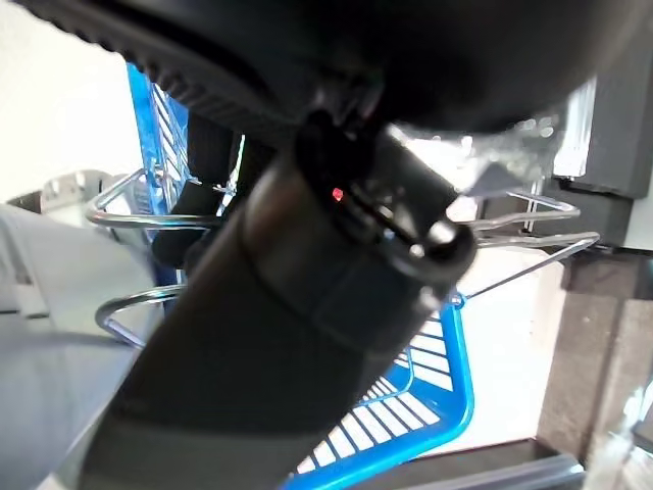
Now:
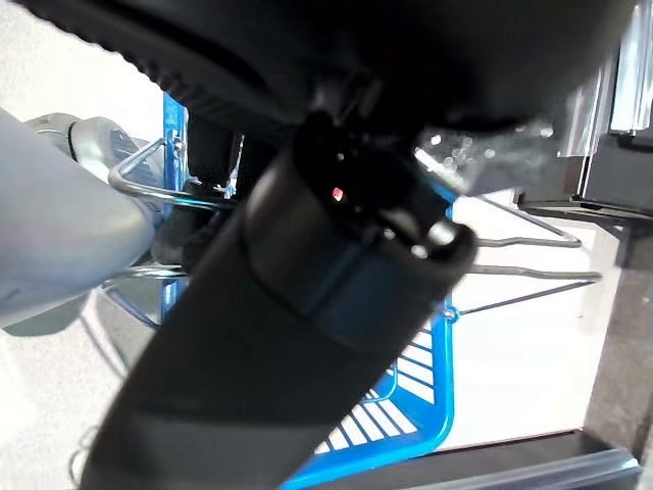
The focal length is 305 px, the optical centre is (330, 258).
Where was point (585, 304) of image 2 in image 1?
[534, 323]
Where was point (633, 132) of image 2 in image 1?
[571, 177]
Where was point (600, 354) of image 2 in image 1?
[549, 368]
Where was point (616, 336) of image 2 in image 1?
[562, 351]
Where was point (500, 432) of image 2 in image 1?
[461, 440]
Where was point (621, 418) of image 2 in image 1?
[568, 426]
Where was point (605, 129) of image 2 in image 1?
[548, 173]
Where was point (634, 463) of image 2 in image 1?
[579, 469]
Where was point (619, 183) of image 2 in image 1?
[560, 219]
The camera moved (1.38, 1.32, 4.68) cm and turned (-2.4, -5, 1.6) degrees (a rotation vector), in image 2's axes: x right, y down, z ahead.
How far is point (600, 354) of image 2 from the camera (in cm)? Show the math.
In image 1: (549, 368)
Lens distortion: small
With the camera's turn undone = (549, 368) rotated by (2.4, 5, -1.6) degrees = (592, 354)
Disparity in x = 592 − 600 = -8 px, too small to triangulate
Depth ≈ 79.4 cm
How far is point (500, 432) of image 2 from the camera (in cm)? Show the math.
In image 1: (461, 440)
Lens distortion: small
With the camera's turn undone = (461, 440) rotated by (2.4, 5, -1.6) degrees = (495, 426)
Disparity in y = 426 − 432 = -6 px, too small to triangulate
Depth ≈ 74.6 cm
